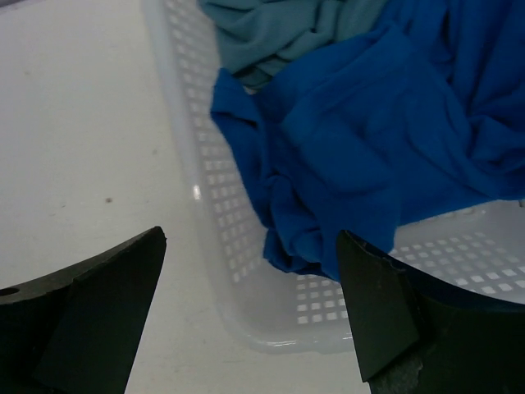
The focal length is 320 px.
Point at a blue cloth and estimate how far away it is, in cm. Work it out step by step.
Location: (392, 127)
Edges: (356, 36), (430, 216)
Size in pixels = √((430 − 356)² + (216 − 36)²) = 195 px
True size ≈ 15.9 cm
Distance = focal length × true size ÷ size in pixels = 320 × 15.9 ÷ 195 = 26.1 cm
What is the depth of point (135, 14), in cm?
31.7
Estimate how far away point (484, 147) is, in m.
0.242
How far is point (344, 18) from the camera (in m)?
0.236
